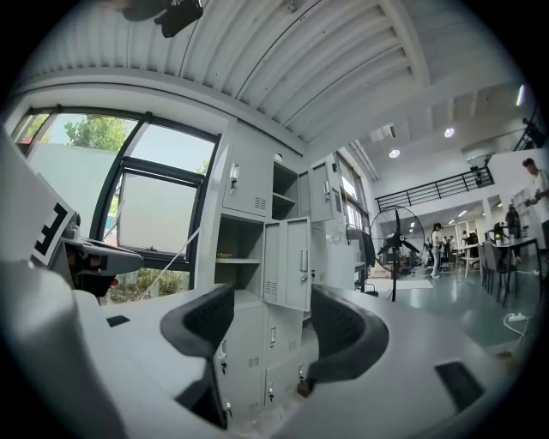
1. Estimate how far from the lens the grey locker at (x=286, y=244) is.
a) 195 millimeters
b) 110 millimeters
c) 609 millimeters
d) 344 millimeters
c
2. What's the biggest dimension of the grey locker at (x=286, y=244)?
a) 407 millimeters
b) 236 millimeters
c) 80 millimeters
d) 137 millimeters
a
